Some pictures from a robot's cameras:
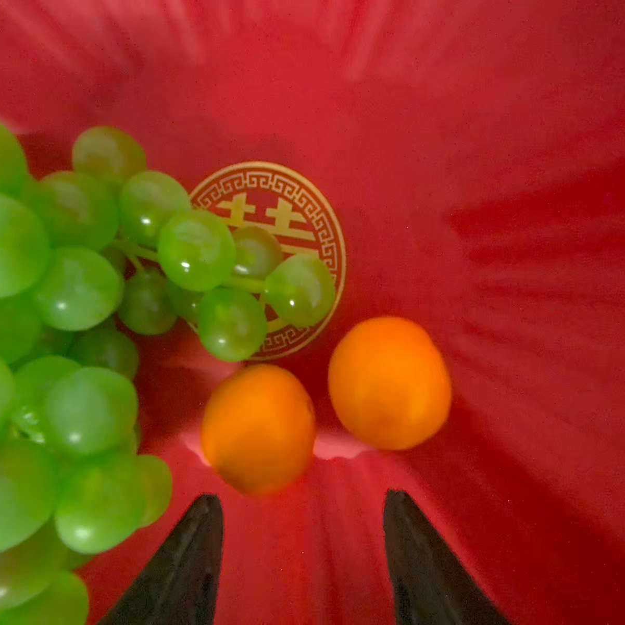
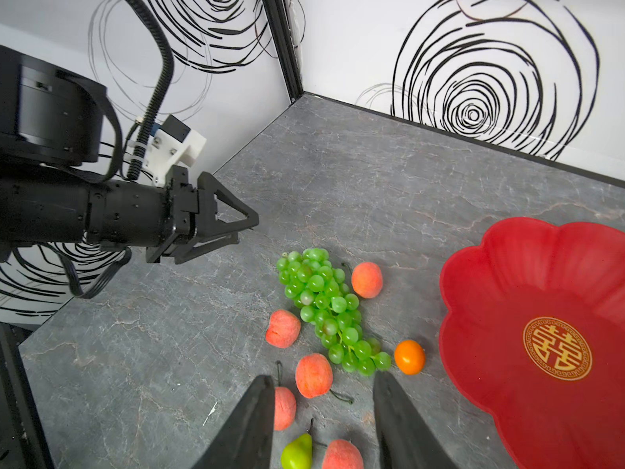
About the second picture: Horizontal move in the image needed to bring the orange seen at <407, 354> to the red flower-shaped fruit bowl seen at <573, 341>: right.
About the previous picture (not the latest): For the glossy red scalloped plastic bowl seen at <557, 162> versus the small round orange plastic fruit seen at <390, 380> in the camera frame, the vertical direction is up.
